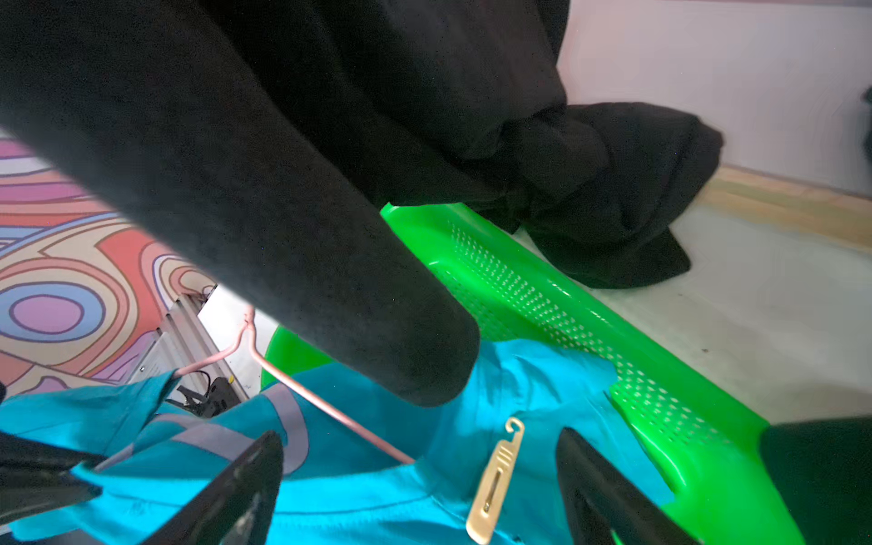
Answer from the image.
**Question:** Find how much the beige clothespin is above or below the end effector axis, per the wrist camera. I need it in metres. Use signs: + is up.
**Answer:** -0.097

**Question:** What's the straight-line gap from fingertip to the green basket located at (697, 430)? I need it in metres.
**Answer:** 0.222

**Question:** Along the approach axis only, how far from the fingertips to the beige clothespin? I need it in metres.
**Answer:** 0.038

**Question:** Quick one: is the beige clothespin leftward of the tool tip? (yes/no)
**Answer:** No.

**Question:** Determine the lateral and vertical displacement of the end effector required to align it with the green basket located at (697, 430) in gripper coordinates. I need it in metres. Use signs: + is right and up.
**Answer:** (0.186, -0.093)

